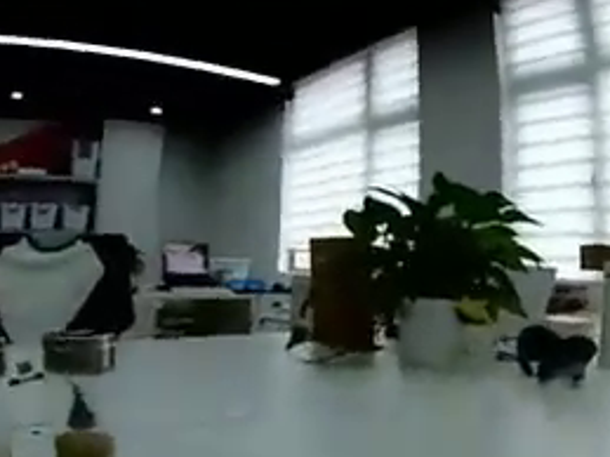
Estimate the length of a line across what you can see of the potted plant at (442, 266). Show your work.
Physical size ≈ 29.4 cm
Opposite edges: (373, 291), (520, 239)
Apparent size = √((520 − 373)² + (291 − 239)²) = 156 px
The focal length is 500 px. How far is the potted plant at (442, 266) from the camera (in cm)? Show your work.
Distance from the camera = focal length × physical size ÷ apparent size = 500 × 29.4 ÷ 156 = 94.2 cm
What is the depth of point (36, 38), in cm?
282.7
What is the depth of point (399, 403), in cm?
64.9
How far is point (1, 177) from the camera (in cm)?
418.1
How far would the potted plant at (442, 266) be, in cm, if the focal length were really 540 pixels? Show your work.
Distance from the camera = focal length × physical size ÷ apparent size = 540 × 29.4 ÷ 156 = 101.8 cm
